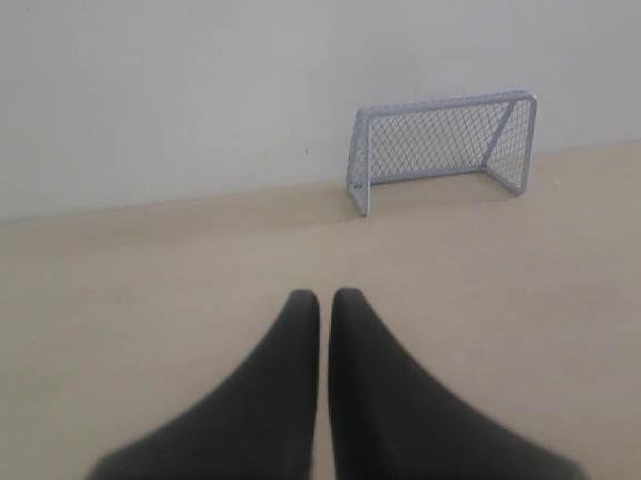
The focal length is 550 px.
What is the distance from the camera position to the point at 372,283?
0.50m

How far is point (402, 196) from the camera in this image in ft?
2.18

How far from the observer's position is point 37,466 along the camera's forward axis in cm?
34.8

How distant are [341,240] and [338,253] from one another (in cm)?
2.9

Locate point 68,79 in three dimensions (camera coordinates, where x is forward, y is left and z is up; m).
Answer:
(0.588, 0.270, 0.172)

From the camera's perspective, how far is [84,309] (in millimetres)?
491

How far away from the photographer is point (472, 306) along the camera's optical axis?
0.47 m

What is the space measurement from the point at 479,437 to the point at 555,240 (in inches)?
21.30

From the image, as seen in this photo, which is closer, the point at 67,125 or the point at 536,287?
the point at 536,287

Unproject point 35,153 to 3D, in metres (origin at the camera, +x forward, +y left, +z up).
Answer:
(0.620, 0.320, 0.098)

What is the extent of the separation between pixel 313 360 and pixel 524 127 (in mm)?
620

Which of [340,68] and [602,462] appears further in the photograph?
[340,68]

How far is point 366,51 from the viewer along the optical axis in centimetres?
64.4

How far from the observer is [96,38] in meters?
0.57

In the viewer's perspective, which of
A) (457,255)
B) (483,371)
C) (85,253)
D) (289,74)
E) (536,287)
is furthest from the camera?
(289,74)

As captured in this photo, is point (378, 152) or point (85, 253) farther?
point (378, 152)

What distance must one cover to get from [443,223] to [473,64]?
0.23m

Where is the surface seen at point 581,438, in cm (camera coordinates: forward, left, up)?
(34.6, -16.0, -12.1)

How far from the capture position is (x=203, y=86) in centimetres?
62.2

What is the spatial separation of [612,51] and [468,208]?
312mm

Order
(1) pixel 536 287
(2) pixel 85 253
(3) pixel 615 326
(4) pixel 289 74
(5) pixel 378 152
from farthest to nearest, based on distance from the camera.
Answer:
(5) pixel 378 152 → (4) pixel 289 74 → (2) pixel 85 253 → (1) pixel 536 287 → (3) pixel 615 326

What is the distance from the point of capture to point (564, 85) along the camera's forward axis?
72.3 centimetres

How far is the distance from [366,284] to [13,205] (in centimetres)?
43.0
